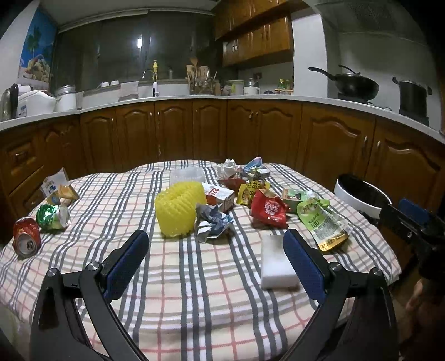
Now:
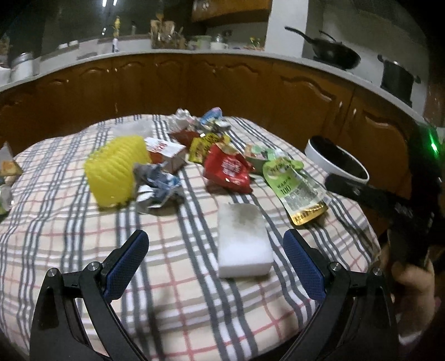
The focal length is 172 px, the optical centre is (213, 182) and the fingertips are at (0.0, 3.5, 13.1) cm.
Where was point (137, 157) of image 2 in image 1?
[198, 198]
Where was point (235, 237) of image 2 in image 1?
[274, 257]
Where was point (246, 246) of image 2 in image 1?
[281, 263]
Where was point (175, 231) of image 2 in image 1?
[228, 255]
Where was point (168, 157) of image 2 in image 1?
[221, 200]
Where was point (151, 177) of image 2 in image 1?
[211, 215]
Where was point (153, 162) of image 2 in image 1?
[209, 203]
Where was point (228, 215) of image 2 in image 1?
[269, 242]
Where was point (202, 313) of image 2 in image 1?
[247, 313]
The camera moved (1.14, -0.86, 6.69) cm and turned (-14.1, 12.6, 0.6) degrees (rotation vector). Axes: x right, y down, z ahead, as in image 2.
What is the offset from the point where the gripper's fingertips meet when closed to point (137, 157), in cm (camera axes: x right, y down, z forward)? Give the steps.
Match in image 1: (198, 198)
Lens distortion: too large to triangulate
Depth by eye ~ 21.1 cm
Right of the camera ~ -10.1 cm
Down from the camera ~ -3.4 cm
From the fingertips = (right, down, depth) - fingertips = (-10.1, -3.4, 21.1) - (0.0, 3.5, 13.1) = (-10.1, -6.9, 8.0) cm
Between the fingers? no
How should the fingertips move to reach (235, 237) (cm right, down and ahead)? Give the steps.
Match in image 1: (274, 257)
Lens distortion: too large to triangulate
Depth by eye ~ 15.5 cm
Right of the camera ~ 2.1 cm
Down from the camera ~ 5.1 cm
From the fingertips = (right, down, depth) - fingertips = (2.1, 5.1, 15.5) - (0.0, 3.5, 13.1) = (2.1, 1.6, 2.4) cm
Between the fingers? no
